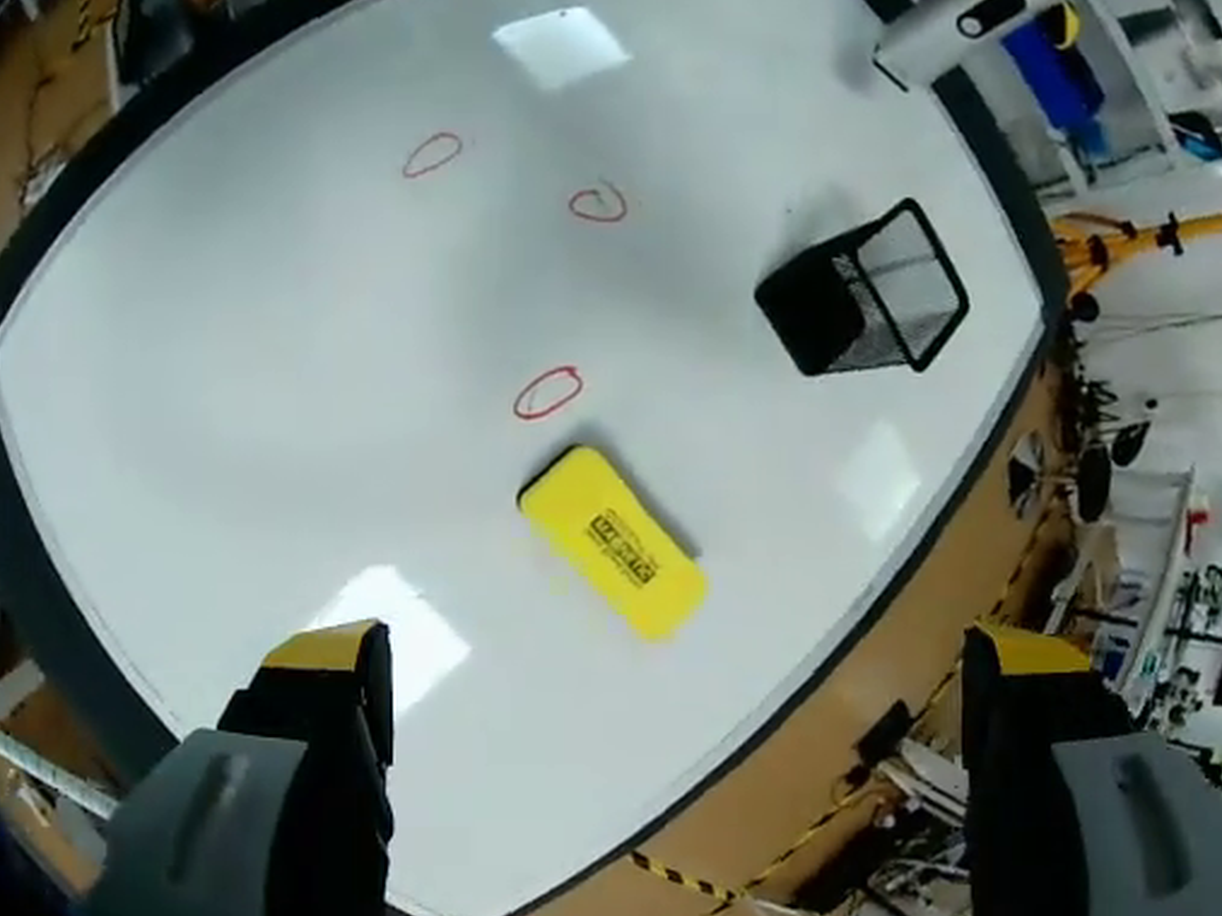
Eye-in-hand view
1. how wide would u say the yellow eraser at <586, 512> is
Measure in mm. Just the number.
48
